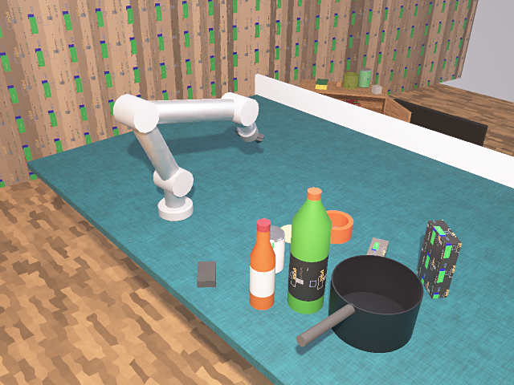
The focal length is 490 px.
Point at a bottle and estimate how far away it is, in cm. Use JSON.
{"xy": [263, 269], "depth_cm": 110.5}
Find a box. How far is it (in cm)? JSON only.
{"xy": [438, 258], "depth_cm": 116.6}
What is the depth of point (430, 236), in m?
1.202
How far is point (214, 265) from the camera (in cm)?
127.6
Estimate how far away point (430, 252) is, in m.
1.206
